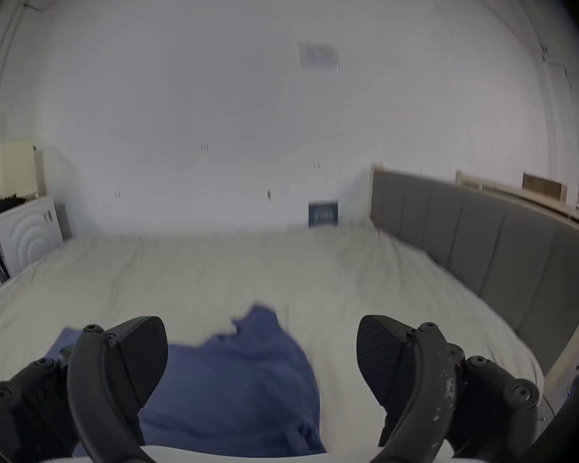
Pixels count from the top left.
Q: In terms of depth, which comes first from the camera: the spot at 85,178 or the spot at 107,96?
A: spot at 107,96
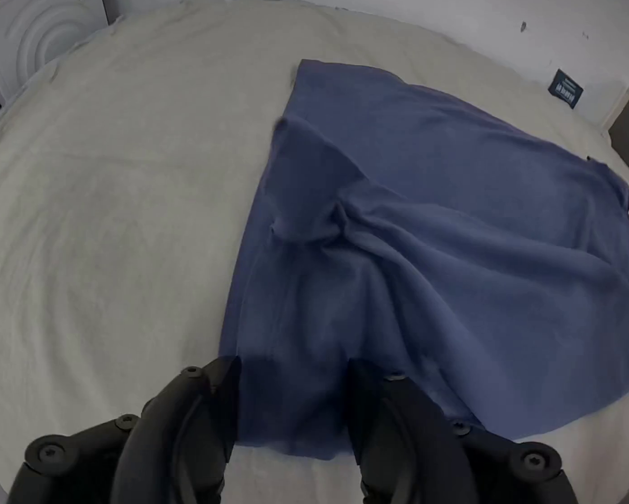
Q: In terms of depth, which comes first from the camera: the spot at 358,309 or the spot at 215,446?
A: spot at 215,446
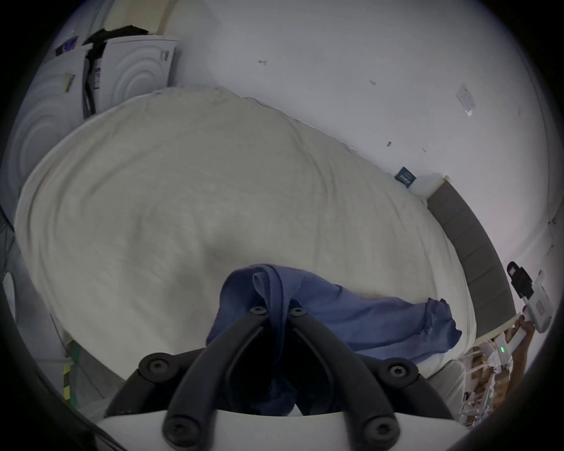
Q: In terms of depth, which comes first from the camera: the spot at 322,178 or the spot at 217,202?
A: spot at 217,202
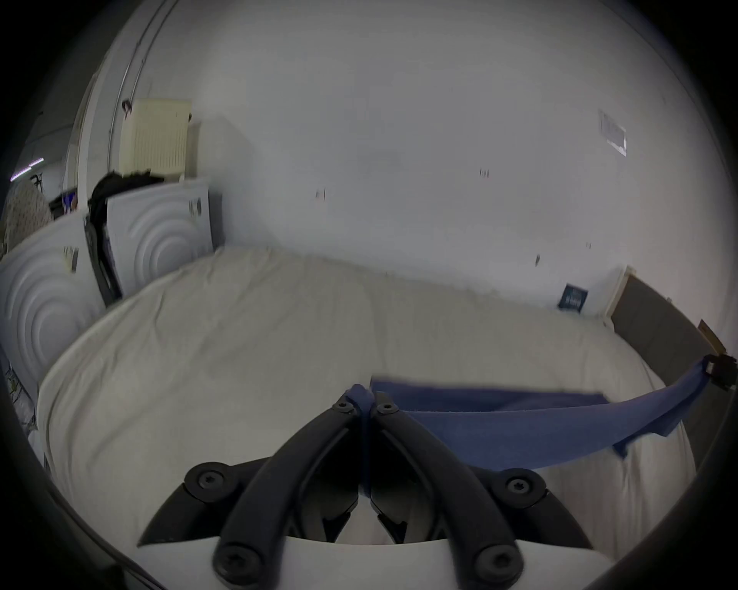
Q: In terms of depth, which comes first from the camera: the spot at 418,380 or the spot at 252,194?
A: spot at 418,380
